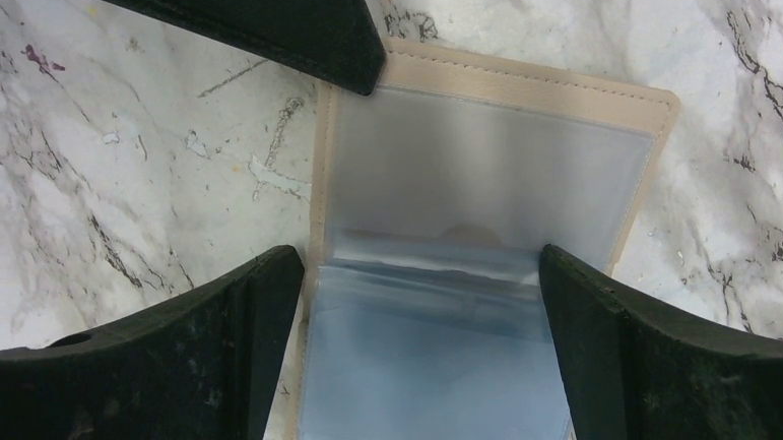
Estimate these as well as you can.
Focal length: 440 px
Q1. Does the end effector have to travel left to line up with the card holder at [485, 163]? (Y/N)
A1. N

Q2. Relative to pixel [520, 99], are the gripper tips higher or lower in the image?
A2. lower

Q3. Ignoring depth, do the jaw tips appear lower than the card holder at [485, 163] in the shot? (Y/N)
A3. Y

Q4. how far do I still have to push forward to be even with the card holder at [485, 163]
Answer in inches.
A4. 0.8 in

